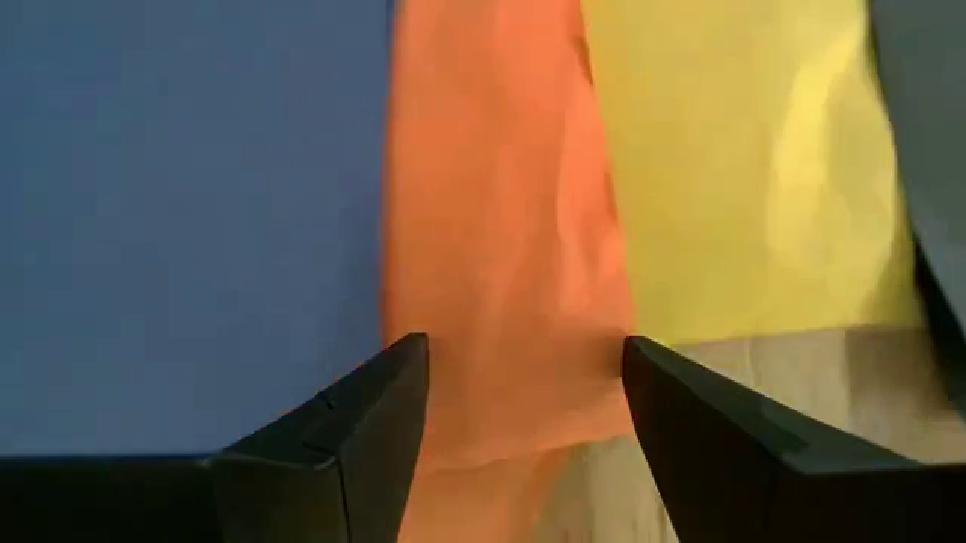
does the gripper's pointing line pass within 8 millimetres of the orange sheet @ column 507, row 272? No
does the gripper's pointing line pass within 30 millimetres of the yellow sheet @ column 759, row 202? No
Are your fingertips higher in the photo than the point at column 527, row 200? No.
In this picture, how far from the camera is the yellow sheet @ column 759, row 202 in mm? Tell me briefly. Roughly 104 millimetres.
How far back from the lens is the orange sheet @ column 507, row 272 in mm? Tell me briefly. About 108 millimetres from the camera.
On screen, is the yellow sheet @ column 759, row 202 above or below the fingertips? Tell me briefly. The yellow sheet @ column 759, row 202 appears above the fingertips in the frame.
